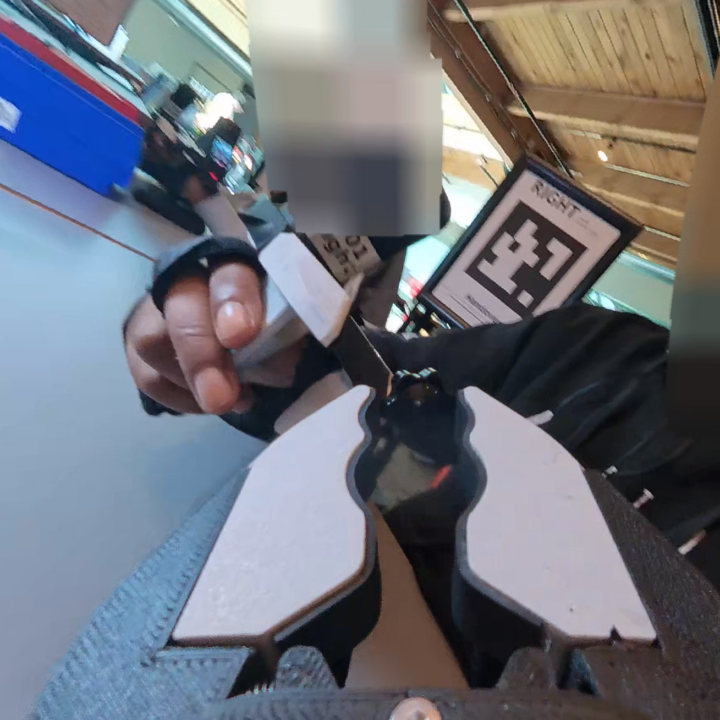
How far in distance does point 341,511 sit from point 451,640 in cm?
24.7

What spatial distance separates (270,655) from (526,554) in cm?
4.3

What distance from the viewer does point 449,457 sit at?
28.4 centimetres

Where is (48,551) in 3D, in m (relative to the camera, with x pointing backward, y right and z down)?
(-0.192, -0.126, 0.081)

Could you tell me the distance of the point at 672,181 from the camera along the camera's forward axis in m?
4.586

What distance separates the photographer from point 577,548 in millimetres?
68

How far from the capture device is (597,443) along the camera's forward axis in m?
0.327

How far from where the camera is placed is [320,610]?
0.206 feet

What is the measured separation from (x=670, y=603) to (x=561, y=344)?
0.407m

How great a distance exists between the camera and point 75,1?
2.086 meters

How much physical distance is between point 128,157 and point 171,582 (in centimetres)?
78.9

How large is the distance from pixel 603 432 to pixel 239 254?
29.7cm

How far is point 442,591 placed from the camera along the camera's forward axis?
286mm

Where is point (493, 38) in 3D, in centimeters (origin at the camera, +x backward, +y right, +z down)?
(-504.1, 145.9, -330.1)

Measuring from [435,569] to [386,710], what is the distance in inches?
11.34

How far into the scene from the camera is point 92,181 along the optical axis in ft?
2.437

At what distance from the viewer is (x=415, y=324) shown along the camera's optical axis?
0.922 m

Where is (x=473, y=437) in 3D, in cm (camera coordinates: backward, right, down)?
(-10.0, 2.7, 1.9)
